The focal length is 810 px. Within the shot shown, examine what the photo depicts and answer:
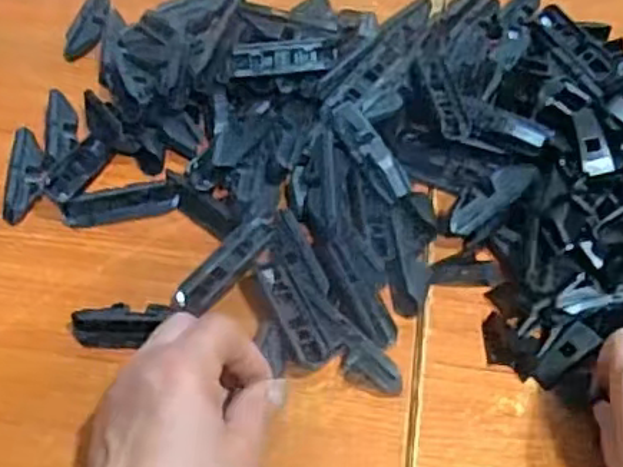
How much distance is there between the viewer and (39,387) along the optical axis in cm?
44.8

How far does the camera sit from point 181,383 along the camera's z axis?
0.360 metres

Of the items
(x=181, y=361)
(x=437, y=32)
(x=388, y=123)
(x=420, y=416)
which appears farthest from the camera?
(x=437, y=32)

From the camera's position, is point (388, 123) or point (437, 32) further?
point (437, 32)

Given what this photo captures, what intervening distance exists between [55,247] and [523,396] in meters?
0.299

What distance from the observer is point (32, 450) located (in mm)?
422

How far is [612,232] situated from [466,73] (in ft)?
0.538

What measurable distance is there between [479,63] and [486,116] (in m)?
0.063

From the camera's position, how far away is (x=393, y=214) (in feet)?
1.662

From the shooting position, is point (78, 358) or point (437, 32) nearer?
point (78, 358)

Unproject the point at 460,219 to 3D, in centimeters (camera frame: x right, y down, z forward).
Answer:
(9.2, -0.8, 49.9)

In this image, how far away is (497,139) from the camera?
531mm

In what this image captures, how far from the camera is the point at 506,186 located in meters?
0.510

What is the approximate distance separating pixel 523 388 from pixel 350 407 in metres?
0.098

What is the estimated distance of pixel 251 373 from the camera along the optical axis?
0.410 metres

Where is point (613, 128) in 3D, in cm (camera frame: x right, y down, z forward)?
(18.5, -6.5, 49.7)

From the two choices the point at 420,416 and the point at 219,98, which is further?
the point at 219,98

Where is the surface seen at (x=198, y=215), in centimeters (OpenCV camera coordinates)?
(-7.4, -1.2, 52.6)

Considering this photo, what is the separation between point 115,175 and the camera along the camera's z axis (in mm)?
564

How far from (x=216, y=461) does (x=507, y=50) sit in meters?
0.383

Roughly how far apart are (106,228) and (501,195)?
254 millimetres

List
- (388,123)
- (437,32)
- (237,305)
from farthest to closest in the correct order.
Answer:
(437,32) → (388,123) → (237,305)

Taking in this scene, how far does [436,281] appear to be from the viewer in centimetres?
49.5
